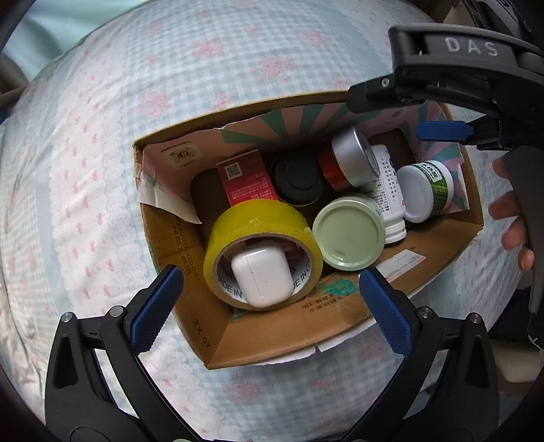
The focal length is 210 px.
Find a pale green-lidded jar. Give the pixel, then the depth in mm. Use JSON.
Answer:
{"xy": [349, 230], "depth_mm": 177}

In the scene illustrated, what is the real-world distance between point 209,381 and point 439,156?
1.342 feet

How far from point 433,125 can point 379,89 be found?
0.093 metres

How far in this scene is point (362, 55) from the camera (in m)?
0.258

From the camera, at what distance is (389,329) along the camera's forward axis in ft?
0.236

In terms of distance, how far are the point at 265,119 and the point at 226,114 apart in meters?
0.031

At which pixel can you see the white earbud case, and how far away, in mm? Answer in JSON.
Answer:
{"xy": [264, 277], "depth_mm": 157}

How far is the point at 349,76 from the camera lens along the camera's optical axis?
0.249 m

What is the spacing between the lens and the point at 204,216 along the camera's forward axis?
0.209 metres

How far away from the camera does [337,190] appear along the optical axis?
0.621ft

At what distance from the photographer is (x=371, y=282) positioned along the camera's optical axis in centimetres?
9.7

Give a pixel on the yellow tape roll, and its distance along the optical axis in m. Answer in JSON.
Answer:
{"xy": [262, 223], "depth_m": 0.142}

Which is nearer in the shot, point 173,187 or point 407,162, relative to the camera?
point 173,187

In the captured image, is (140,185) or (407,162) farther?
(407,162)

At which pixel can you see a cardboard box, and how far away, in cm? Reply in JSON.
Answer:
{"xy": [272, 340], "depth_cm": 13.3}

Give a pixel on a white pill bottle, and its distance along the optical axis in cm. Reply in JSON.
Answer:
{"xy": [388, 190], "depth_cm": 19.2}

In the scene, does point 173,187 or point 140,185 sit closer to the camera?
point 140,185

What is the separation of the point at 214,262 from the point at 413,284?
161mm

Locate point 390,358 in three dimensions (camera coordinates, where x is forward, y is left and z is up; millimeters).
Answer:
(211, -175, -222)

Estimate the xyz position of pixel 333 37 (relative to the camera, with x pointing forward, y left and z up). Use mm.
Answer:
(258, -105, 290)

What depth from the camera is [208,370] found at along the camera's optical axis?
19.5 centimetres

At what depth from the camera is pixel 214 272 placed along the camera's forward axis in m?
0.155

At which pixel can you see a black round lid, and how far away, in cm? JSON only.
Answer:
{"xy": [296, 180], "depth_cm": 18.5}
